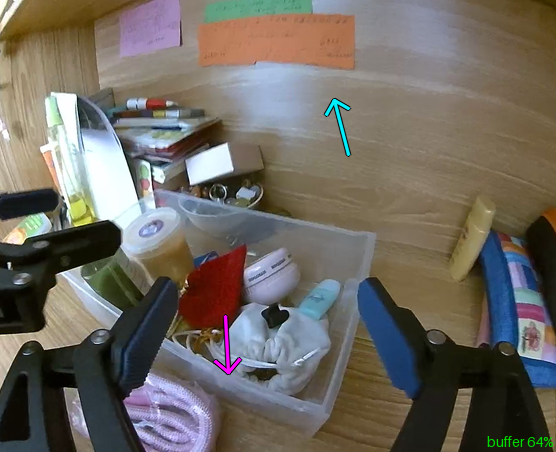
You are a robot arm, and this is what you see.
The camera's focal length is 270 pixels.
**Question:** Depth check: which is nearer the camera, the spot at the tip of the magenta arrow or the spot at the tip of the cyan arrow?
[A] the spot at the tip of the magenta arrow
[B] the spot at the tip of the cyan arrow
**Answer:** A

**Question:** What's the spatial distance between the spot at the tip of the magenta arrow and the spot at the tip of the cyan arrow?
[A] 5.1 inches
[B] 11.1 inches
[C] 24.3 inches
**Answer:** B

